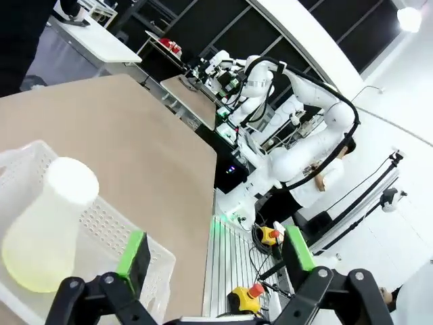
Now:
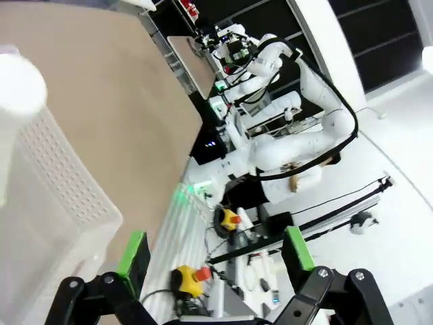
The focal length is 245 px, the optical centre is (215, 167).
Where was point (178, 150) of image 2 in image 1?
[202, 186]
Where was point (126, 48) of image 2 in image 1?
[129, 108]
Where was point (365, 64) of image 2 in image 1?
[350, 45]
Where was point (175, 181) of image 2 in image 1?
[208, 215]
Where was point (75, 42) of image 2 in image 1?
[85, 117]
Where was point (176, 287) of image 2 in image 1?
[235, 308]
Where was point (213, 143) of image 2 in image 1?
[233, 168]
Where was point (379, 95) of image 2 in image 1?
[373, 71]
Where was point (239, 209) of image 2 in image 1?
[275, 223]
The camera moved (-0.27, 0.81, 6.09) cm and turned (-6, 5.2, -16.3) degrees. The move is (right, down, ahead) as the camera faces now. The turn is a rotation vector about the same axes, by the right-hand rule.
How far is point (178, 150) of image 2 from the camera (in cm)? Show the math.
Same point in image 1: (202, 186)
Lens distortion: small
With the camera's turn undone = (202, 186) rotated by (6, -5.2, 16.3) degrees = (179, 153)
Parallax in y = 153 - 150 = 3 px, too small to triangulate
Depth by eye: about 74.5 cm
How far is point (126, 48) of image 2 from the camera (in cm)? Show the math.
Same point in image 1: (129, 108)
Lens distortion: too large to triangulate
Depth by eye: about 69.0 cm
